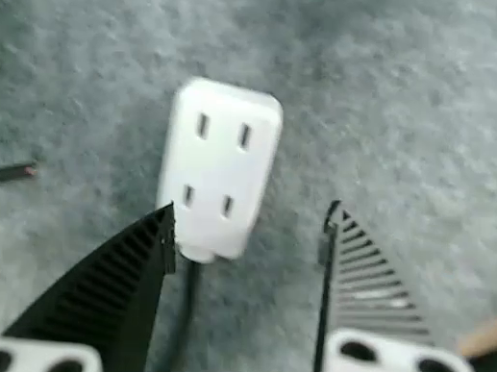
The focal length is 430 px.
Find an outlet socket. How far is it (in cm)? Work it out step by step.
Position in the image: (220, 165)
Endpoints: (163, 160), (265, 186)
Apparent size = sqrt((265 - 163)**2 + (186 - 160)**2) = 105 px
Actual size ~ 3.1 cm
Distance = focal length * actual size / apparent size = 430 * 3.1 / 105 = 12.7 cm
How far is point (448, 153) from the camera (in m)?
0.13
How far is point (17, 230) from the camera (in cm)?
16.3
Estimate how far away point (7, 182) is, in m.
0.16
